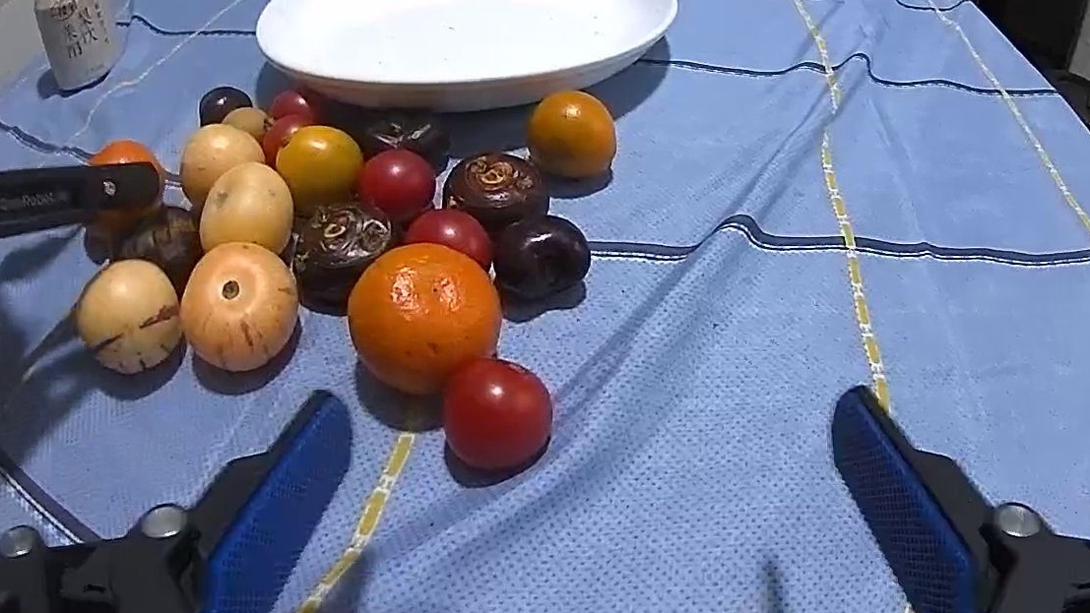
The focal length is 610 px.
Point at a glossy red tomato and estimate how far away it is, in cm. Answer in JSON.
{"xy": [450, 226], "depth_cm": 20.4}
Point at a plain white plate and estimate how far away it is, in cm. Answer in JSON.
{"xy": [433, 23], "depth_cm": 37.1}
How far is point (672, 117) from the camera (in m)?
0.309
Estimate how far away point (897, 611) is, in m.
0.123
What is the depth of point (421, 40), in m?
0.353
